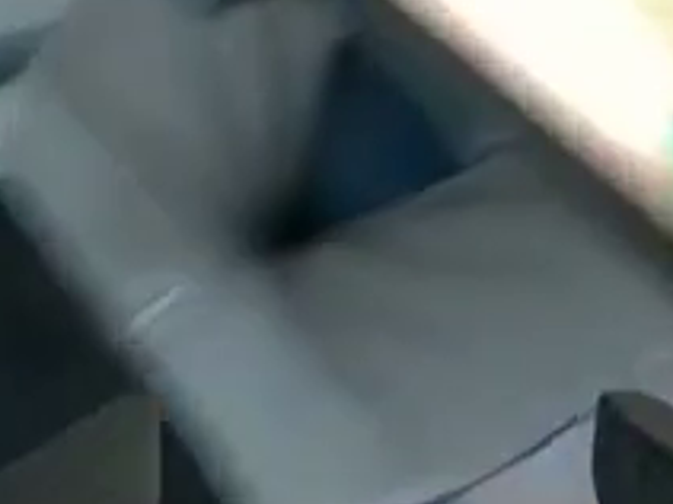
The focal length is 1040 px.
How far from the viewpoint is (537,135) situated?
322 mm

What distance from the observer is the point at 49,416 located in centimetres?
59.2

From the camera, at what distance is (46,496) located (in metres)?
0.077

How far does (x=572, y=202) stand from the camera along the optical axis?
32.5 centimetres
